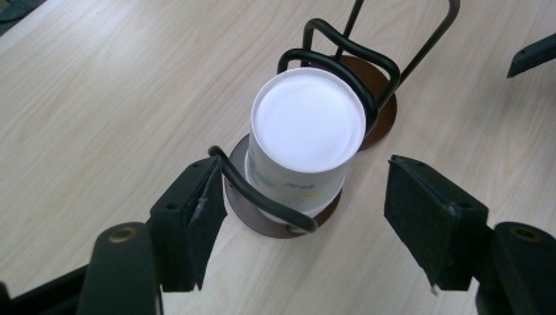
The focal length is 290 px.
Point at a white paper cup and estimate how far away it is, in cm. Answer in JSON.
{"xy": [307, 114], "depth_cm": 13.6}
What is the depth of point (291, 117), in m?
0.14
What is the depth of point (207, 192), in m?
0.08
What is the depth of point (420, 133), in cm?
28.8
